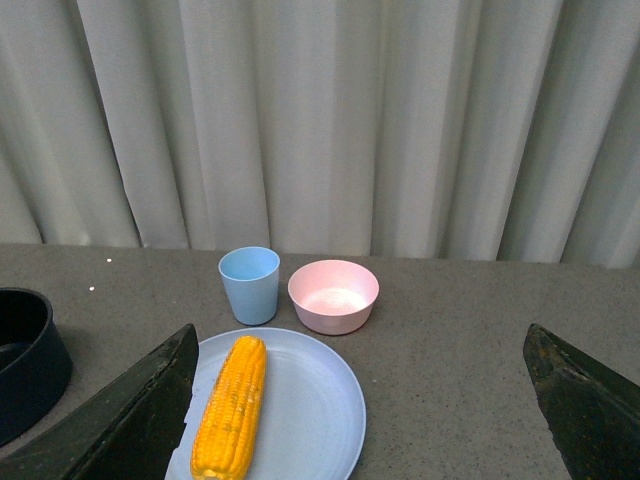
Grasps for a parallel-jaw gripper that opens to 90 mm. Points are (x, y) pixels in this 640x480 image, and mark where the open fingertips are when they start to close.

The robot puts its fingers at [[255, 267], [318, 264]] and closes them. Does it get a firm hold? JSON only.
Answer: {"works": false, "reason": "finger_hits_object"}

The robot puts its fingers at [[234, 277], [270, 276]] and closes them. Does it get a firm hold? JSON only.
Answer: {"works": false, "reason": "too_narrow"}

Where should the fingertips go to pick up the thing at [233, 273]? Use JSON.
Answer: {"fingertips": [[217, 286], [285, 277]]}

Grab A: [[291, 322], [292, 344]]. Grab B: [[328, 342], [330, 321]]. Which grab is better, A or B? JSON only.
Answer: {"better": "B", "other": "finger_hits_object"}

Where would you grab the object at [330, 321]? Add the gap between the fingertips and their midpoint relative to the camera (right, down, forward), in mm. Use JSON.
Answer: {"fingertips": [[305, 342], [313, 309]], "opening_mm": 64, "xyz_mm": [-14, 103, 509]}

